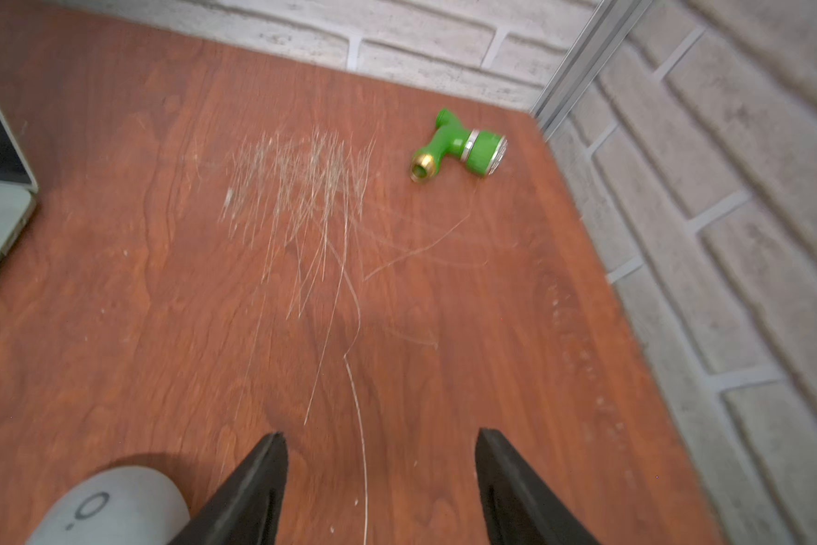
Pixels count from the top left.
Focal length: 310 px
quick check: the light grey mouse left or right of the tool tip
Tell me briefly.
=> Should be left.
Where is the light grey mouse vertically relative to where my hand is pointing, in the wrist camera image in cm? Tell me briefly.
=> 4.9 centimeters down relative to the gripper axis.
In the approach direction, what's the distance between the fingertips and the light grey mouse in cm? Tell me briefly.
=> 0.9 centimeters or so.
